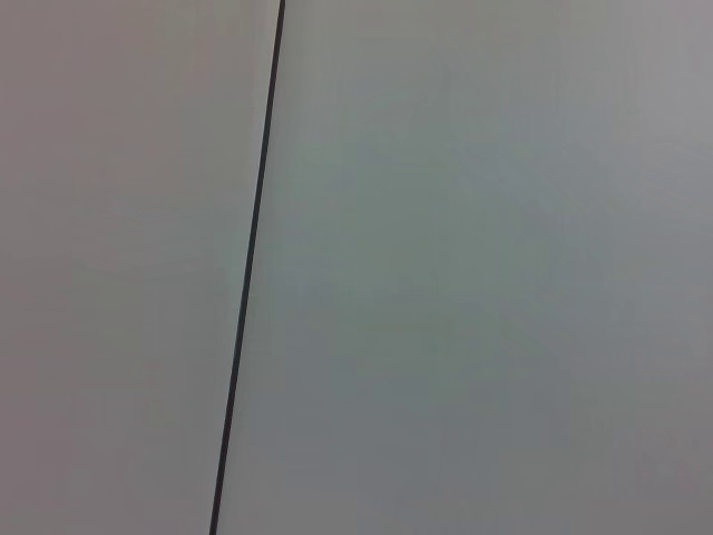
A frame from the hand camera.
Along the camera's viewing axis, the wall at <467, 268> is 0.391 m out.
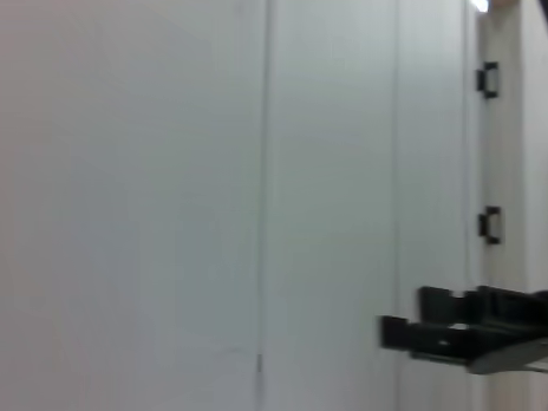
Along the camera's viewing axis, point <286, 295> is 0.645 m out.
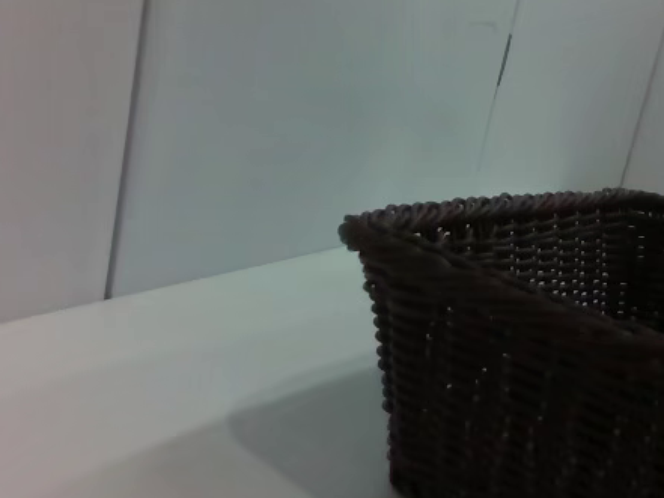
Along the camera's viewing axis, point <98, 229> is 0.481 m out.
